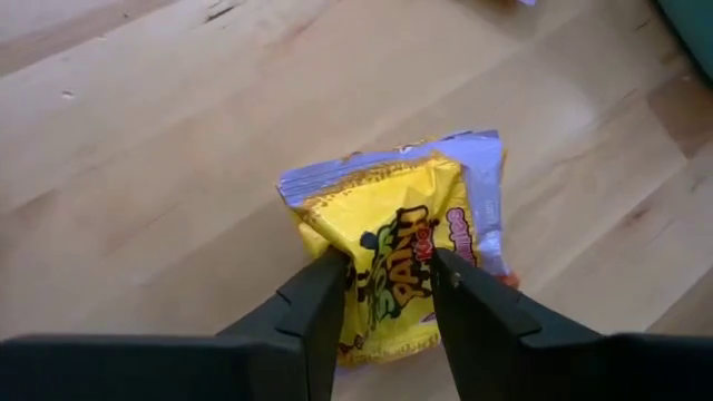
fingertip move to the yellow candy packet at <390, 224>	Left by 0.1 inches, then up by 0.7 inches, then back by 0.4 inches
